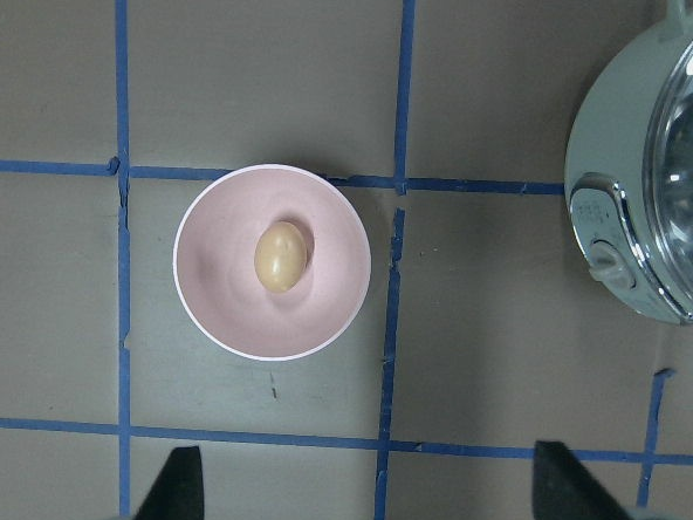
- the lid at column 667, row 163 lateral side vs the fingertips: Right
- sideways and up-down end effector shift to the egg: Left: 5 centimetres, then up: 3 centimetres
- vertical error from the gripper's centerline to the lid at column 667, row 163, wrist view: Up: 10 centimetres
